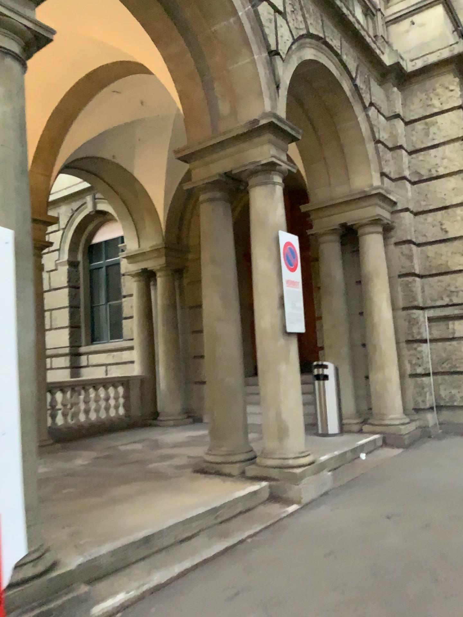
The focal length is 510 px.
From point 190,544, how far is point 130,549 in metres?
0.50

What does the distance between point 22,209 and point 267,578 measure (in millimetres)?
2634

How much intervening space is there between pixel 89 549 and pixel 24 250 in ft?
6.06

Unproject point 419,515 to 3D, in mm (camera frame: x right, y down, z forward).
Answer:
(1519, 1719, 4121)

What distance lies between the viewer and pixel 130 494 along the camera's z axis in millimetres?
4375

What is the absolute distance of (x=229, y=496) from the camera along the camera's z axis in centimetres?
427

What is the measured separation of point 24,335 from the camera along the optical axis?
2744 mm

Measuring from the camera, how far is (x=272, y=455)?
4895 millimetres

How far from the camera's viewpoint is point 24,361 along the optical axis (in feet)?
8.93

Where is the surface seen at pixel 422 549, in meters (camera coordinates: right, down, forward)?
(1.31, 1.69, 3.50)

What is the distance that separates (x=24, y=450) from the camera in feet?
8.75

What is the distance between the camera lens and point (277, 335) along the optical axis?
195 inches

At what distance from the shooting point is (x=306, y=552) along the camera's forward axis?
3.54m

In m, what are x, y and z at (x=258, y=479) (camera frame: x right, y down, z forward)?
(0.26, 1.68, 4.84)

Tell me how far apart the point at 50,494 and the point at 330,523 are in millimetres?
2341

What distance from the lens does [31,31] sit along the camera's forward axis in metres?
2.94
